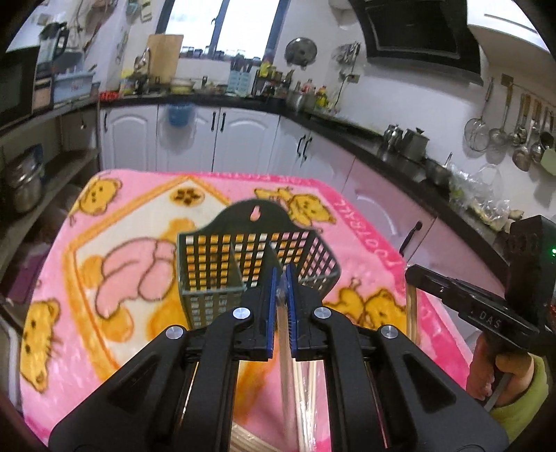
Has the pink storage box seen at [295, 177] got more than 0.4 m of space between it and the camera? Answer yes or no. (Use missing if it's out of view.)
missing

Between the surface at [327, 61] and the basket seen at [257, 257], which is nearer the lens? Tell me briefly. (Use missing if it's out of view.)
The basket seen at [257, 257], I think.

